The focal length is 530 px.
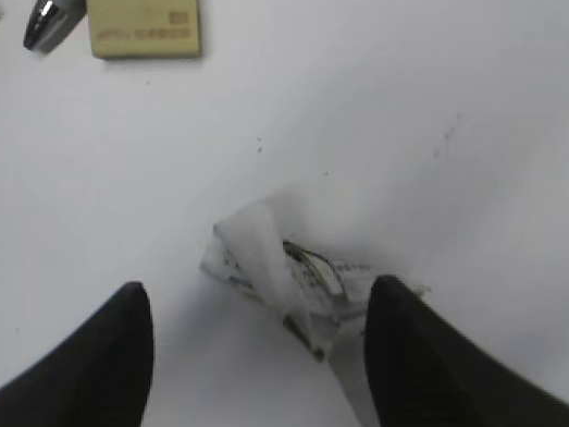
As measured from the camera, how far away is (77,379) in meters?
0.078

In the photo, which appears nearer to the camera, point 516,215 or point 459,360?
point 459,360

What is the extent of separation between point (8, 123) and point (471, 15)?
14.8 cm

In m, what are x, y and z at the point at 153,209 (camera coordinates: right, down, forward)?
(-0.042, -0.001, 0.172)

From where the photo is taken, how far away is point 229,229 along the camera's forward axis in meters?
0.166

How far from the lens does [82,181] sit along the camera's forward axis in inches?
6.64

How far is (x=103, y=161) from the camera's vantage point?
168 mm

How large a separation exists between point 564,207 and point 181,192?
0.126 metres

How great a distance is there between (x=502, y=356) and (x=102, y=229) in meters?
0.142

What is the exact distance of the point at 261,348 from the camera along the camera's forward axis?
0.597ft

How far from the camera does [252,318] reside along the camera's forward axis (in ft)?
0.591

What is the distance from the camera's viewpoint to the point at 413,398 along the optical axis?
0.094 metres

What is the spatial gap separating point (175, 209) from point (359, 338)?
2.96 inches

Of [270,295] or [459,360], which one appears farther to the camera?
[270,295]

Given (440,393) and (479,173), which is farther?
(479,173)

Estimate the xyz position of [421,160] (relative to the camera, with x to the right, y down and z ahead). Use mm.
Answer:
(44, -17, 175)

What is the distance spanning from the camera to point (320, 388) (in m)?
0.186
